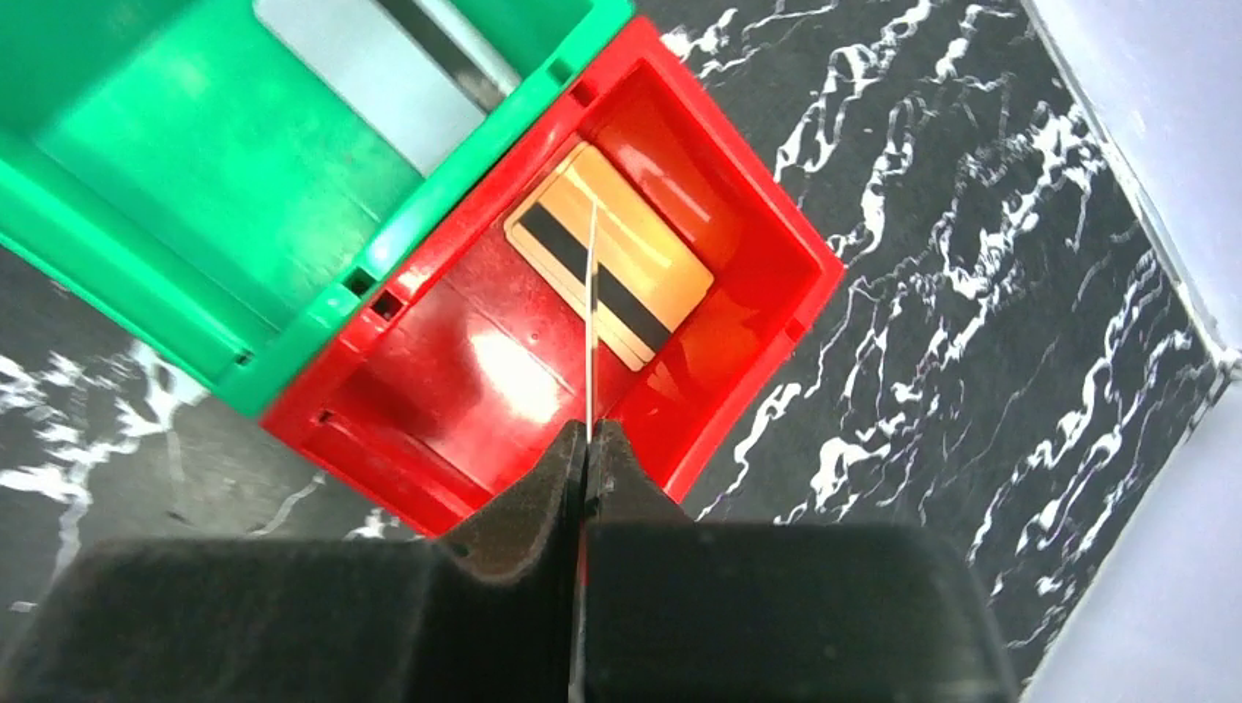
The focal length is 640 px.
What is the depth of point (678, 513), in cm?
8.8
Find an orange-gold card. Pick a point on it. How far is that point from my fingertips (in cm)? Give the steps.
Where the fingertips would meet: pixel (588, 433), depth ≈ 14.9 cm
Orange-gold card: pixel (653, 279), depth ≈ 28.5 cm
Ahead = object depth - fingertip depth = 28.5 - 14.9 = 13.6 cm
Right of the fingertips ≈ 2.2 cm
Down from the fingertips ≈ -5.3 cm
Total distance = √(ahead² + right² + down²) = √(13.6² + 2.2² + (-5.3)²) = 14.8 cm
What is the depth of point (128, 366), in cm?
22.2
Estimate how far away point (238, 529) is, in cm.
23.8
